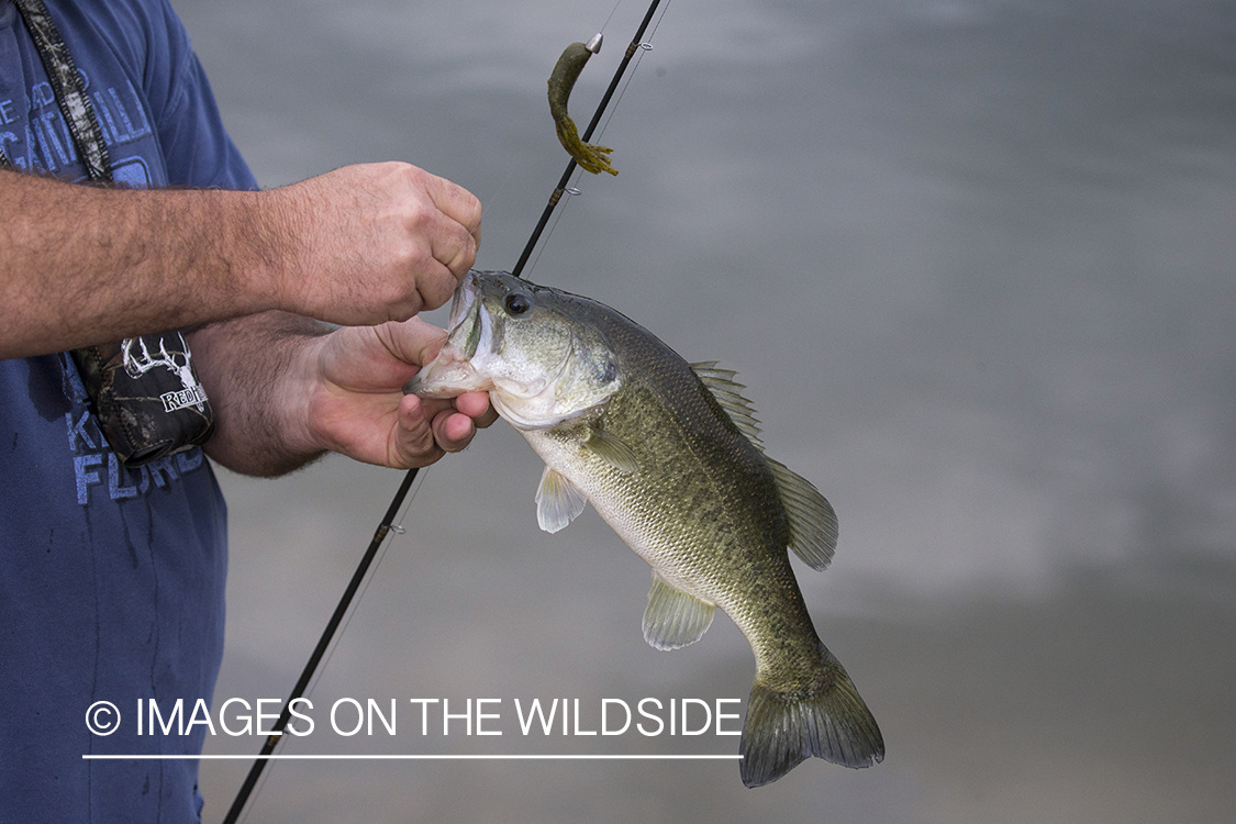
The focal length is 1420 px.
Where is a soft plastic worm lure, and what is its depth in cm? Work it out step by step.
Location: (559, 108)
Edges: (566, 47), (585, 170)
Apparent span = sqrt((585 - 566)^2 + (170 - 47)^2) = 124 px
True span ≈ 7.5 cm
Distance = focal length * true span / apparent span = 1420 * 7.5 / 124 = 85.9 cm
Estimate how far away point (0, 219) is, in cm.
59.9
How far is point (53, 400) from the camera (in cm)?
73.3
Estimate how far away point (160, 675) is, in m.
0.77
